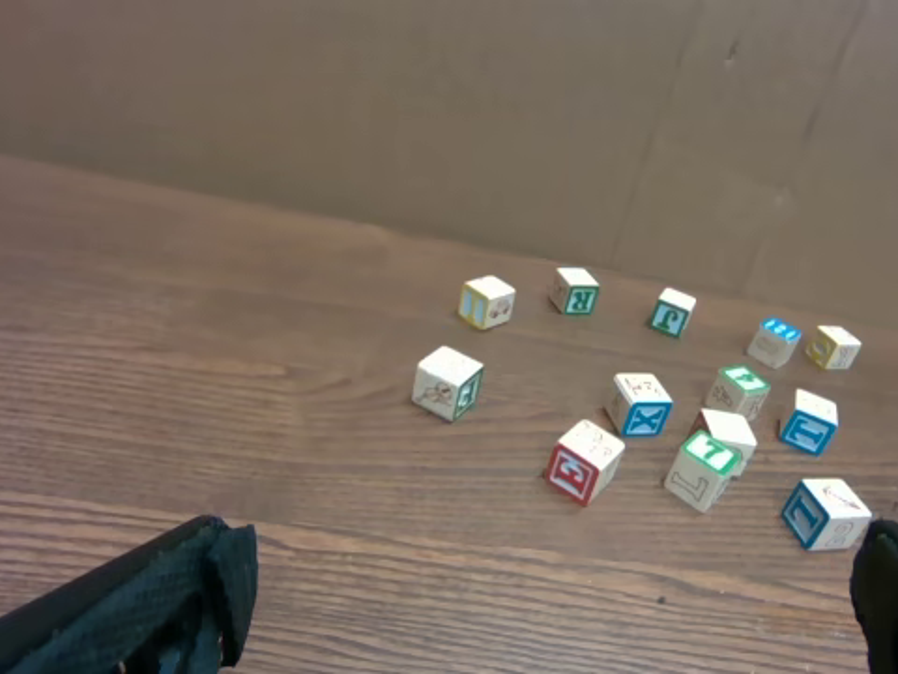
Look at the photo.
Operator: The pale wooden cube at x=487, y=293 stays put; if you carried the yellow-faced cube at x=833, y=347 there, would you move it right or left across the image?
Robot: left
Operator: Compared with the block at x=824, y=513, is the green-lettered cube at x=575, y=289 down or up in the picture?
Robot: up
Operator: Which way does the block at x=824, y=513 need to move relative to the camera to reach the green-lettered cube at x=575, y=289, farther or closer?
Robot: farther
